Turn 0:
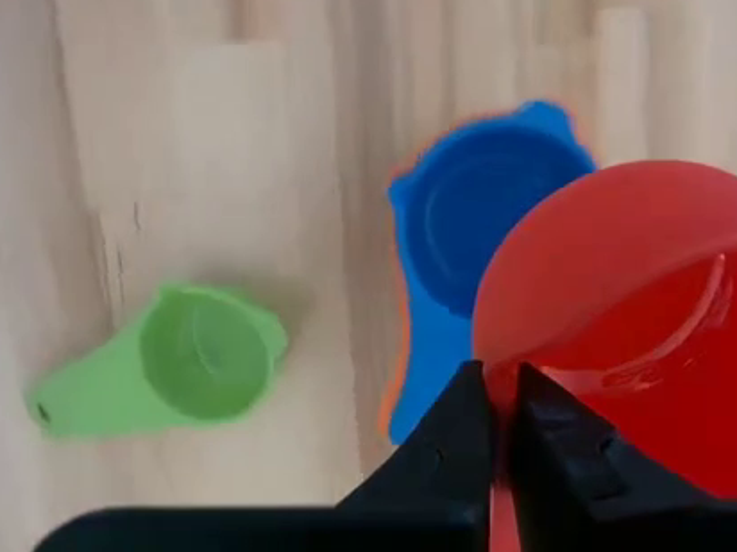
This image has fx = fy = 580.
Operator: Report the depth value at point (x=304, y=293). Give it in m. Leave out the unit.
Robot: 0.275
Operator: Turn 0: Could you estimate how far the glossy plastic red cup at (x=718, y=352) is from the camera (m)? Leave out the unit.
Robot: 0.126
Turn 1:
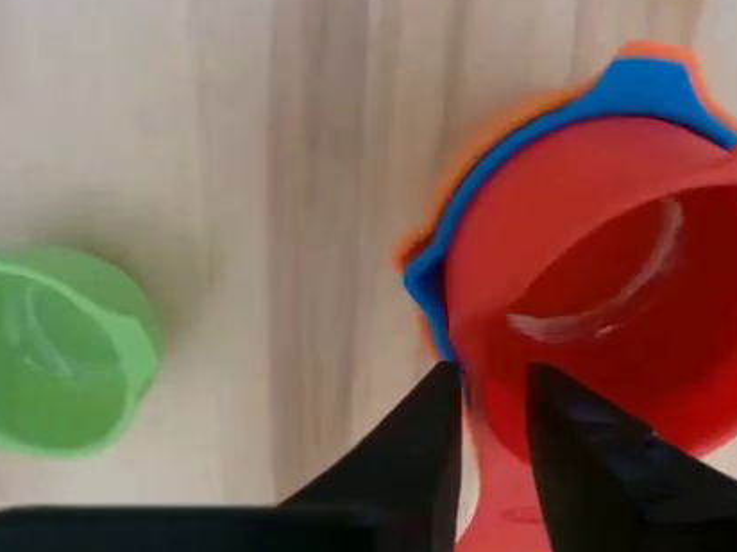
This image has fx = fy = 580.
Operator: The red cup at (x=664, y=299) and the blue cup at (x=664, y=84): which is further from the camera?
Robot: red cup
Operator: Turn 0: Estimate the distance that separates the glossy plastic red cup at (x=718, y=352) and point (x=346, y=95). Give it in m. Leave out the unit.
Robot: 0.188
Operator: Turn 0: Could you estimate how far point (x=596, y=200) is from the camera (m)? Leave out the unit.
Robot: 0.109
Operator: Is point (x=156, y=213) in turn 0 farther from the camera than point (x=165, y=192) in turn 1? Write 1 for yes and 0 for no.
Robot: 1
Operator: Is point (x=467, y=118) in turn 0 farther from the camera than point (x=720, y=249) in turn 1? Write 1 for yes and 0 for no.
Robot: 1
